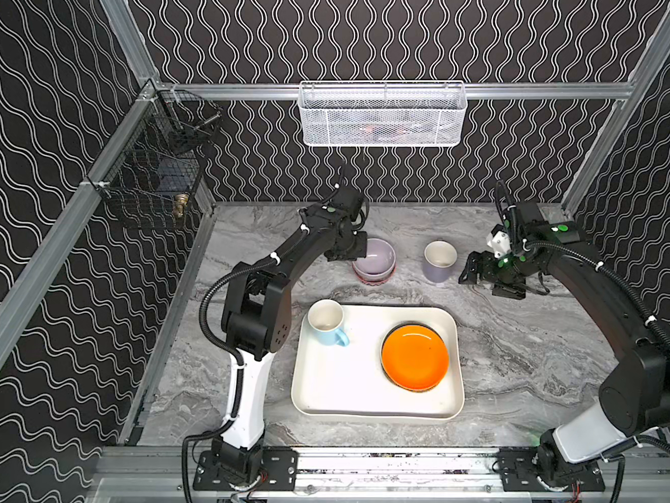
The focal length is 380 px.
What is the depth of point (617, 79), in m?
0.95
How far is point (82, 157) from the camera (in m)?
0.72
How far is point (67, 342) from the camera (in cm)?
68.6
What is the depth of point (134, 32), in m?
0.84
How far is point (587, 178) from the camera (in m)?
1.15
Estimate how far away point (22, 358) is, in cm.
58.9
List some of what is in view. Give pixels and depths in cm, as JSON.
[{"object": "black wire basket", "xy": [158, 170], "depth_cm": 92.6}, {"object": "aluminium base rail", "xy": [328, 472], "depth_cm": 76.8}, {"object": "white wire mesh basket", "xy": [381, 114], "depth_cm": 61.7}]
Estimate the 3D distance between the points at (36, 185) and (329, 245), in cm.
49.0
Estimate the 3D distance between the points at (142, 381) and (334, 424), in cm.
49.1
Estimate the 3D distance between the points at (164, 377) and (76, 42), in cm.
71.4
